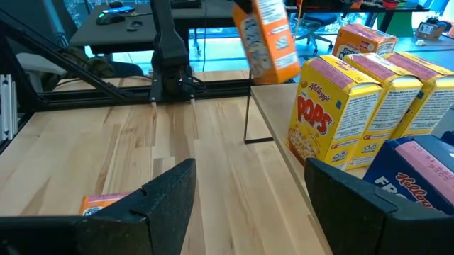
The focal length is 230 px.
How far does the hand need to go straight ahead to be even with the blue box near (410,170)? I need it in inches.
~0.8 in
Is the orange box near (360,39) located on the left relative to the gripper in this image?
no
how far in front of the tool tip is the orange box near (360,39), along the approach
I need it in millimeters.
~261 mm
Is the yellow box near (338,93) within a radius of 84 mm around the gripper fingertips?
no
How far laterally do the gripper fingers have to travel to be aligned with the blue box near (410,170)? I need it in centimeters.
right: 9.4 cm
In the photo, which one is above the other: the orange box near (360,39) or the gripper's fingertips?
the orange box near (360,39)
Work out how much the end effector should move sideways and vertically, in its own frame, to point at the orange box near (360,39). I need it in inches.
right: 6.9 in, then up: 2.3 in
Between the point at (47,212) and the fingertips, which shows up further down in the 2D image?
the point at (47,212)
